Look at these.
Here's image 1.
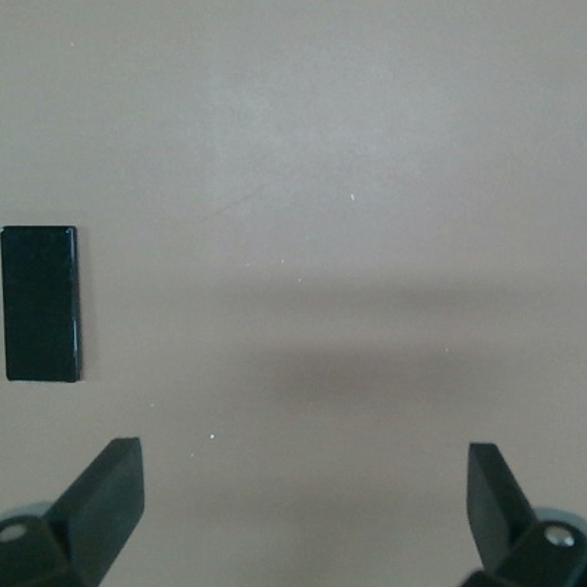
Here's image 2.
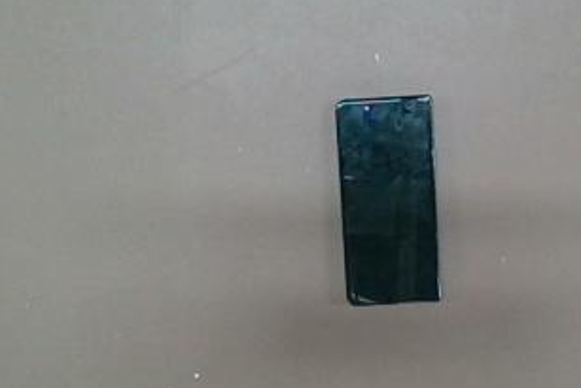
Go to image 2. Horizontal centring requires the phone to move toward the left.
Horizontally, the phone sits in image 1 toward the left.
